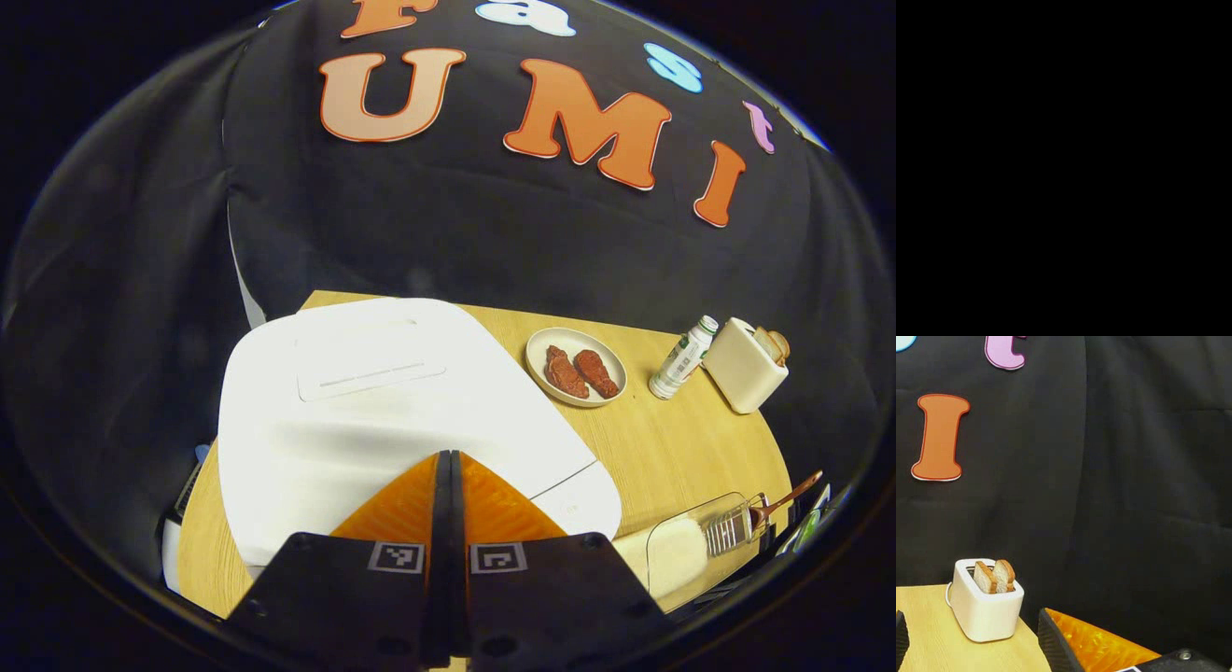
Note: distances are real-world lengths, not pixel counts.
[INFO] measured distance point (x=1119, y=569) to point (x=1194, y=443): 514 mm
[INFO] range to point (x=923, y=607): 612 mm
[INFO] depth reading for point (x=1119, y=569): 902 mm
[INFO] nearer of point (x=1194, y=443) and point (x=1088, y=508): Point (x=1194, y=443)
[INFO] point (x=981, y=348) z-depth: 717 mm
[INFO] point (x=1154, y=429) distance to camera: 843 mm
[INFO] depth of point (x=965, y=447): 770 mm
